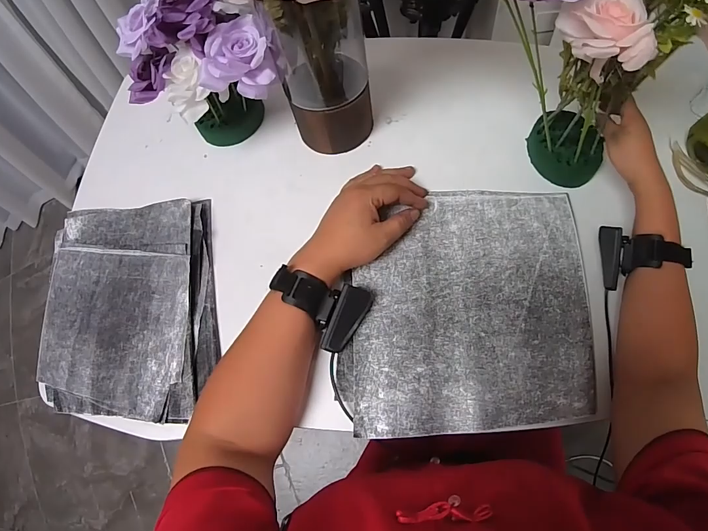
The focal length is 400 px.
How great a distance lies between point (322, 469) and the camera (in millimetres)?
1068

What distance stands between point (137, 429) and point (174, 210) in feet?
0.909

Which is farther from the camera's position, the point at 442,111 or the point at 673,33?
the point at 442,111

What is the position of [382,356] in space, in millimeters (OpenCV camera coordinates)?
(28, 93, 404)

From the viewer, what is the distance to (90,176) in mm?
543

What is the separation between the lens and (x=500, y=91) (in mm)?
503

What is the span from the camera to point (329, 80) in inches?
16.08

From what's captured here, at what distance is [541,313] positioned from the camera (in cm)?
40.2

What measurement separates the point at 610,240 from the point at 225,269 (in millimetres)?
443

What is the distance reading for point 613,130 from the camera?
352mm

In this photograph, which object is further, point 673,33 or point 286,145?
point 286,145

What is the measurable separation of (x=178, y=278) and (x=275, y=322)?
155 mm

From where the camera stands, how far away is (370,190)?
40.5 cm

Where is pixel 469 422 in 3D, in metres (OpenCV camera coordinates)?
(0.115, 0.163, 0.379)

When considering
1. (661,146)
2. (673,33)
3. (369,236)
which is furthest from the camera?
(661,146)

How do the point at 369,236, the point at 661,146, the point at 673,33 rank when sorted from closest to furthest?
the point at 673,33 → the point at 369,236 → the point at 661,146

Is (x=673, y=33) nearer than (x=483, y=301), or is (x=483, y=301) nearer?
(x=673, y=33)

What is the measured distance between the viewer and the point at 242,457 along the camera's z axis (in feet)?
1.073

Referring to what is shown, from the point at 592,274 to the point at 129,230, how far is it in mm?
585

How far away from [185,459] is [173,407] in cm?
11.9

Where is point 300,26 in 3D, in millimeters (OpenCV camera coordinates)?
(-52, -215, 318)

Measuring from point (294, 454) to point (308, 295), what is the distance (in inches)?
34.44

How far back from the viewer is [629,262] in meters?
0.362
